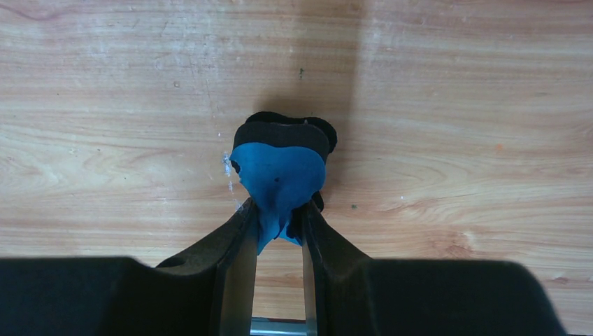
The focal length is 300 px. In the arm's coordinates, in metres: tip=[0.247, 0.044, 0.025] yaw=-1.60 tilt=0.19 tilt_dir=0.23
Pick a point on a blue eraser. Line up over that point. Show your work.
Blue eraser: at (280, 171)
Going straight down, the gripper lands at: (281, 205)
Offset right in the image ~ 0.002 m
Offset up in the image ~ 0.036 m
Image right, in the arm's axes = (cos(yaw), sin(yaw)) = (cos(-1.60), sin(-1.60)) = (-0.029, -1.000)
Image up, in the arm's axes = (-sin(yaw), cos(yaw)) = (1.000, -0.029)
Move = offset right * image right + offset up * image up = 0.002 * (-0.029, -1.000) + 0.036 * (1.000, -0.029) = (0.036, -0.003) m
New position = tip + move = (0.247, 0.044) + (0.036, -0.003) = (0.283, 0.041) m
Length of the move = sqrt(0.036**2 + (-0.003)**2) = 0.036 m
Already lined up (within 0.02 m)? 0.036 >= 0.02, so no
